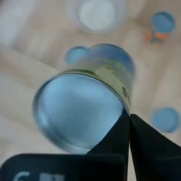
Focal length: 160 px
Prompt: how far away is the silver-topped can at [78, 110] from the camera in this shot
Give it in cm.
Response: 12.2 centimetres, roughly.

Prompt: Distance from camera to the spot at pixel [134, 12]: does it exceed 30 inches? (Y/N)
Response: N

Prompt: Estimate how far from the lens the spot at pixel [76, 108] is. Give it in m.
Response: About 0.121 metres.

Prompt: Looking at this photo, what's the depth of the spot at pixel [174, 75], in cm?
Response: About 43.2 centimetres.

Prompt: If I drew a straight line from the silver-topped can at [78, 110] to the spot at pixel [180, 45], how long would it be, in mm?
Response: Around 447 millimetres, point to point.

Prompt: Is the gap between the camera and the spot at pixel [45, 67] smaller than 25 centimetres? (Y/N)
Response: N

